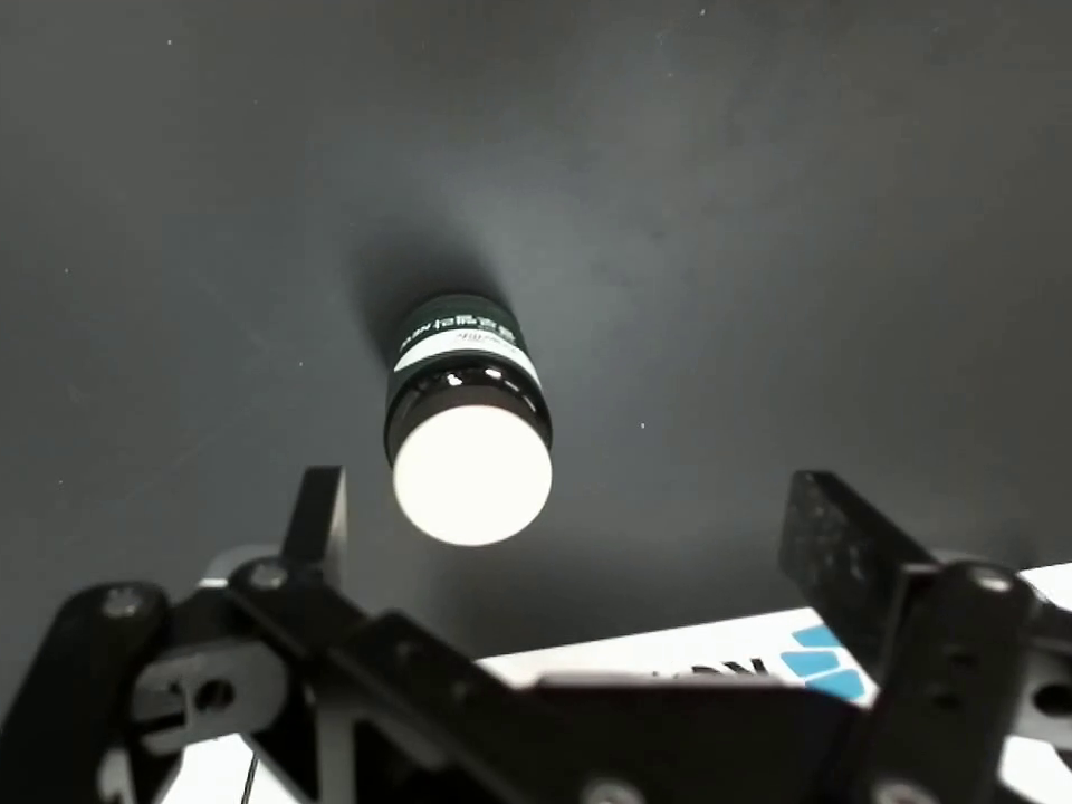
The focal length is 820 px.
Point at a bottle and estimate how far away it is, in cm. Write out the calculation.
Location: (469, 417)
Endpoints: (385, 419), (549, 419)
Span in pixels = 549 - 385 = 164 px
Real span: about 5.9 cm
Distance from the camera = focal length * real span / span in pixels = 820 * 5.9 / 164 = 29.5 cm
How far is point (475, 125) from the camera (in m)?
0.340
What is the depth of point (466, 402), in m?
0.274
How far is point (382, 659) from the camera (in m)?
0.090
